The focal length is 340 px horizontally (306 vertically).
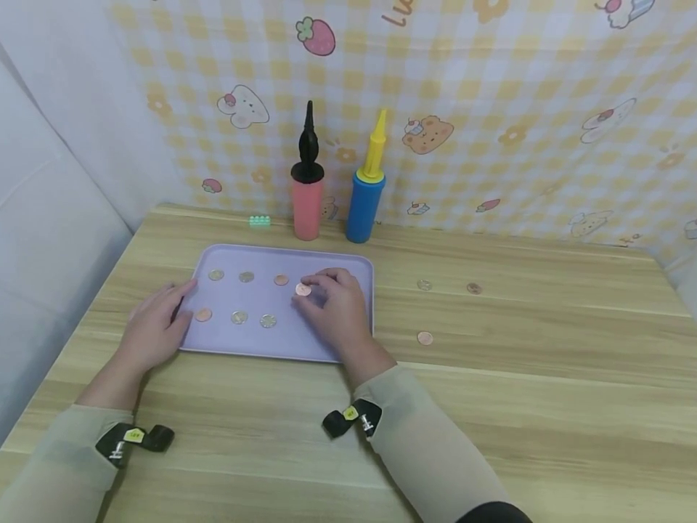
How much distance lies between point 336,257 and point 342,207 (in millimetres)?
108

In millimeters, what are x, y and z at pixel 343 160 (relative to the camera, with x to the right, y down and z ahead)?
(-9, -180, 546)

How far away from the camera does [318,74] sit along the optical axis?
1.375ft

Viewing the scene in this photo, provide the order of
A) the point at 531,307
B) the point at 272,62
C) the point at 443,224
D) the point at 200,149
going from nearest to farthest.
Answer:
the point at 272,62 → the point at 200,149 → the point at 531,307 → the point at 443,224

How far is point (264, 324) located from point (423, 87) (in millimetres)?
421

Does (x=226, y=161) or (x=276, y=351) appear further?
(x=226, y=161)

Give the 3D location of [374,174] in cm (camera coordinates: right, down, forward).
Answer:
(4.0, -14.8, 52.5)

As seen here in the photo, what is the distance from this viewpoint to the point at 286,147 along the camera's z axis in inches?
20.83

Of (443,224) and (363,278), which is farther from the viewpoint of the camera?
(443,224)

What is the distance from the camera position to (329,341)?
477mm

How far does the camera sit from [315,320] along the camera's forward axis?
0.489 m

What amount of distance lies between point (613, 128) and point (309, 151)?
43.7 centimetres

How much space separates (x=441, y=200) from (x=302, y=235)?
26.1cm

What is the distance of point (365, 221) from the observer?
0.610m

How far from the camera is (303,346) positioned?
511mm

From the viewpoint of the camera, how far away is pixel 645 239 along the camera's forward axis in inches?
27.80

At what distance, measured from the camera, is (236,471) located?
0.397 metres

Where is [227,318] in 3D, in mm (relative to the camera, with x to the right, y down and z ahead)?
(-191, 99, 521)

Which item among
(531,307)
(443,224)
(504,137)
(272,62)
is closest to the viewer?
(272,62)

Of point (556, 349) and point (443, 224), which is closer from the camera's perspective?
point (556, 349)

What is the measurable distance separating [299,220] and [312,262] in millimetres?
87

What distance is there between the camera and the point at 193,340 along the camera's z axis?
1.627ft

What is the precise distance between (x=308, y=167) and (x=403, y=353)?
34.4 cm
